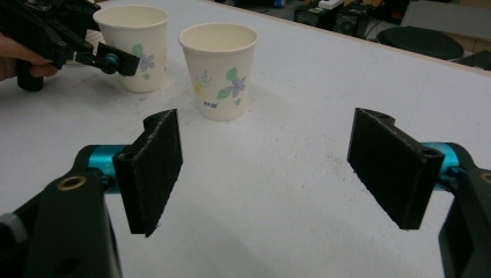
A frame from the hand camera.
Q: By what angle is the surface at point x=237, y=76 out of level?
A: 83°
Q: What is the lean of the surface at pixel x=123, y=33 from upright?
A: 2°
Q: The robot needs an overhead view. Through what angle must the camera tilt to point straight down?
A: 47°
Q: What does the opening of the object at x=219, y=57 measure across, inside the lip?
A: 0.064 metres
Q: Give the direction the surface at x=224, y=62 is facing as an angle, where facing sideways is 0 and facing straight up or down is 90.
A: 8°
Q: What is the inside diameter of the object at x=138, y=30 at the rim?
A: 0.064 metres
